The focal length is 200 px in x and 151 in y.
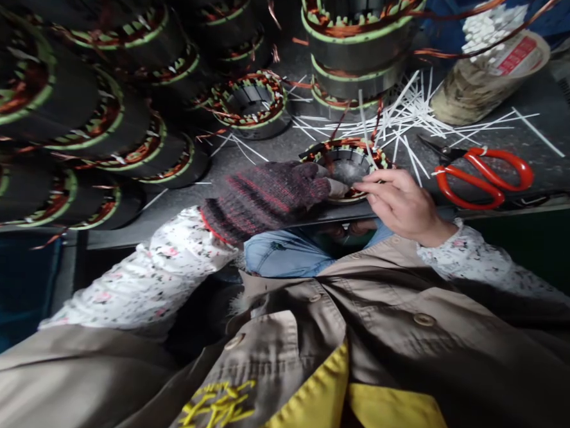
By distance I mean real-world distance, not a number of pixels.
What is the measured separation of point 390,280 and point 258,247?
300 millimetres

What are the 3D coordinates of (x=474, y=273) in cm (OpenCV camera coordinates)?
(22.0, 9.2, 20.3)

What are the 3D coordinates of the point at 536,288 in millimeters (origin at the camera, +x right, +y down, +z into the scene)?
(276, 108, 181)

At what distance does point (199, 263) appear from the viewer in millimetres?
203

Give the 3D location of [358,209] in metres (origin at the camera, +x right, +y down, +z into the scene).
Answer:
(0.111, -0.008, 0.288)

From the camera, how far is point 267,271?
1.525ft

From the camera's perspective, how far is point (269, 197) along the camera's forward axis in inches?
6.98

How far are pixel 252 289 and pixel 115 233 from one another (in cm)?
30.5

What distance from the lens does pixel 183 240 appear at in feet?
0.62

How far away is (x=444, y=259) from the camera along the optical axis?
212 millimetres

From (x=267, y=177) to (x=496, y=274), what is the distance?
28.6cm

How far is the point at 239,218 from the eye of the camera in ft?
0.62

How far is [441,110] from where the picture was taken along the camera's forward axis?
0.27 meters

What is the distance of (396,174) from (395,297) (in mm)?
191

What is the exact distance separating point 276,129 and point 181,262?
0.28 m

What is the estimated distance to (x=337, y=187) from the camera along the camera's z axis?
0.20m

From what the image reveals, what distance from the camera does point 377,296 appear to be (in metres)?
0.24

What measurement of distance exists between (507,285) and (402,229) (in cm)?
14.2
